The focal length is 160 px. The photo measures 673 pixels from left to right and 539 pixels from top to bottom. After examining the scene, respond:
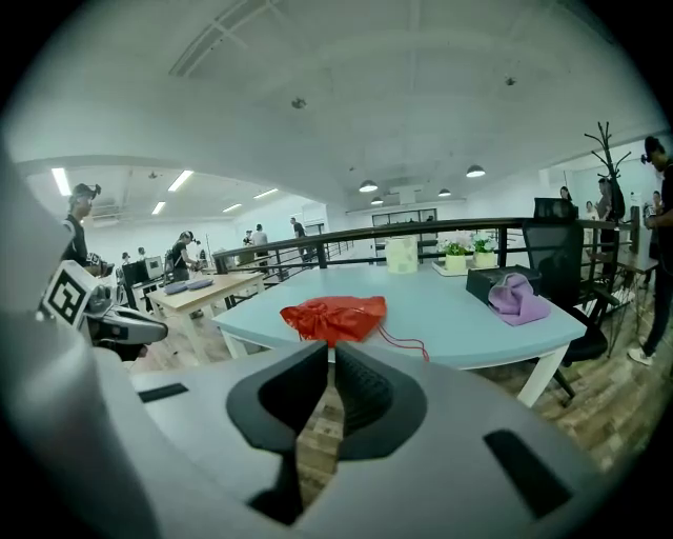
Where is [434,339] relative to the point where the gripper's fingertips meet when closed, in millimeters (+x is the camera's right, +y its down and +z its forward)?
(227, 115, 192)

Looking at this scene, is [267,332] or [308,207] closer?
[267,332]

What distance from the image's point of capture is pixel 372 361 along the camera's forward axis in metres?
0.074

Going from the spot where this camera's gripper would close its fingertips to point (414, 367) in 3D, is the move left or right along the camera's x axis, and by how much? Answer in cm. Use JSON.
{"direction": "right", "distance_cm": 4.6}

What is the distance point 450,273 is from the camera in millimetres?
651

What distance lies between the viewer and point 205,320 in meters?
2.154

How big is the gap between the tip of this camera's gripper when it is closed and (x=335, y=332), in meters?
0.215

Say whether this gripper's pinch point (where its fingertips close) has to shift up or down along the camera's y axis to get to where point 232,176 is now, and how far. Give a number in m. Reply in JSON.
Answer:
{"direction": "up", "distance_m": 1.331}

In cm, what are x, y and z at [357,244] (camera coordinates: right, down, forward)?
(94.7, -85.2, 696.3)

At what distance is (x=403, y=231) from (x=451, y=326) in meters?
0.802

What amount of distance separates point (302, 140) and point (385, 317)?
154.44 inches

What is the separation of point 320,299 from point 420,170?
20.153ft

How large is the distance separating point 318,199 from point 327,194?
495 millimetres

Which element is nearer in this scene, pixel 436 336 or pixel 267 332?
pixel 436 336

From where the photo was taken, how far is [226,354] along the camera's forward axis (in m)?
1.320

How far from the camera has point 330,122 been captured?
8.417 ft

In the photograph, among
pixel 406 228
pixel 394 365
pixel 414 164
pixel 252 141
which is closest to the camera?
pixel 394 365

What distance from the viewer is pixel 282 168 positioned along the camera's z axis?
276.9 cm

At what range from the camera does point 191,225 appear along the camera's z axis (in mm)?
4284

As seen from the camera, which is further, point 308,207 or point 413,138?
point 308,207

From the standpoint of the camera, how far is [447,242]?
0.647 metres

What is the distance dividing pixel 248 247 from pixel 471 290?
5.852 feet

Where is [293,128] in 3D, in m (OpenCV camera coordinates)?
(-0.849, -2.741, 2.586)

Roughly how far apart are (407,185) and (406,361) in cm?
677.3

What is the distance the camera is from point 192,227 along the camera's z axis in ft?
14.172

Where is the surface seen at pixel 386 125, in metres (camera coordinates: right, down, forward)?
(1.120, -3.050, 2.751)

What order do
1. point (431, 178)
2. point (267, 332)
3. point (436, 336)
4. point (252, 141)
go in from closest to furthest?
point (436, 336) < point (267, 332) < point (252, 141) < point (431, 178)
